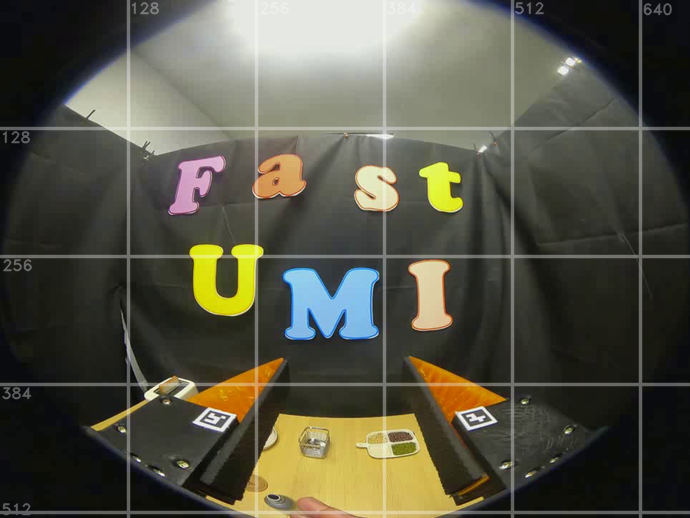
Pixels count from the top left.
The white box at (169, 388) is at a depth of 0.50 metres.
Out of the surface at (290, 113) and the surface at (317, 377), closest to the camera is the surface at (317, 377).
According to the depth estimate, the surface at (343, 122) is 2.03 metres from the camera.
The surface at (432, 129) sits 1.94 metres from the camera.
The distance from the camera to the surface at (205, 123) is 1.77 metres.
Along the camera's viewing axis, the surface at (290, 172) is 0.91 metres out.
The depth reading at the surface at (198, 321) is 0.79 metres.
